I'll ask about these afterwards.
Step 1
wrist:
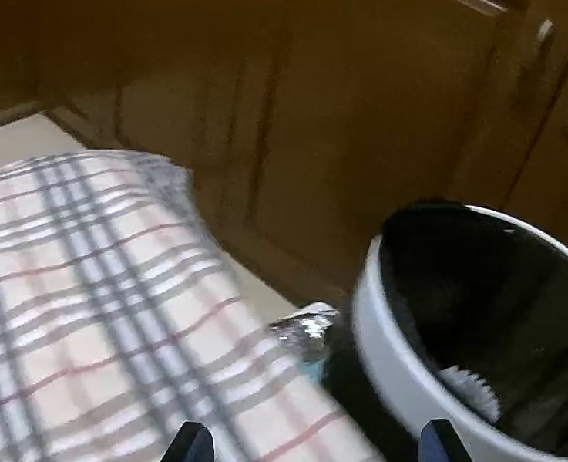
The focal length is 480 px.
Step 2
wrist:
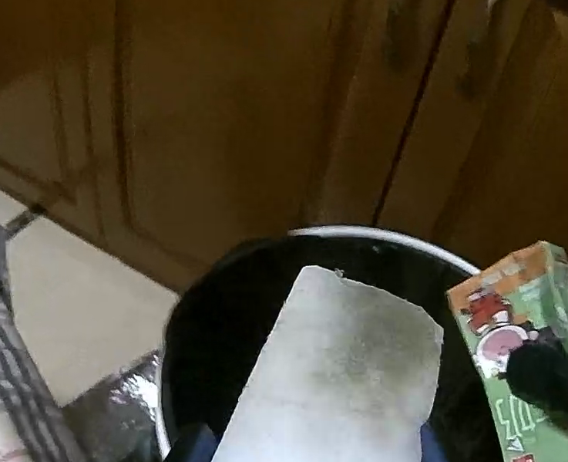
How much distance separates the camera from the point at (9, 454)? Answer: 15.3 centimeters.
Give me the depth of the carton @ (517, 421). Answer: 15.3 centimeters.
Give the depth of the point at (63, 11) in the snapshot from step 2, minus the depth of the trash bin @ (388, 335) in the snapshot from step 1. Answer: 36.9 centimeters.
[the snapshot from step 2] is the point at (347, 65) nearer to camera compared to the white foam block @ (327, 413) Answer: No.
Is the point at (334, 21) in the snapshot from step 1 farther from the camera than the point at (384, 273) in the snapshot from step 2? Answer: Yes.
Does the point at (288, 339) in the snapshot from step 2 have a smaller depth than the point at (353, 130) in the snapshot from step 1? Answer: Yes.
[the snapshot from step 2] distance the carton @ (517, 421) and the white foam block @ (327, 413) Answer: 9.4 centimeters.
